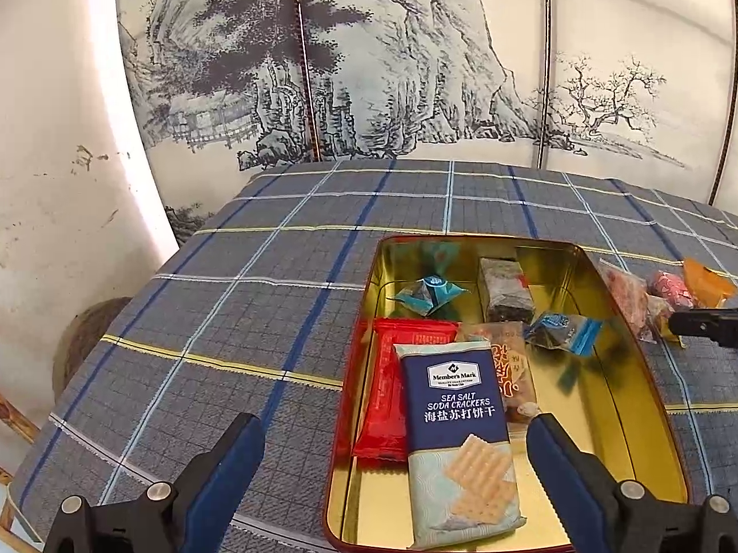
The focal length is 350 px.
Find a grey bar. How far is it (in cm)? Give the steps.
Pixel: (505, 289)
Edges: (480, 290), (529, 290)
Size in pixels = 529 − 480 = 49 px
Real size ≈ 3.9 cm
Distance = focal length × real size / size in pixels = 350 × 3.9 / 49 = 27.9 cm
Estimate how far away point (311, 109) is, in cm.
63.9
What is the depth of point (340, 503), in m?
0.149
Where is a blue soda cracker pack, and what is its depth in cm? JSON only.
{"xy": [459, 435], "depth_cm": 17.7}
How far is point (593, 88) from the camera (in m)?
0.535
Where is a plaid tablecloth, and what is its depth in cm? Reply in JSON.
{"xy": [227, 321], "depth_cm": 29.4}
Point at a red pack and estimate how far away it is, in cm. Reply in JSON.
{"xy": [393, 384], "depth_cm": 21.6}
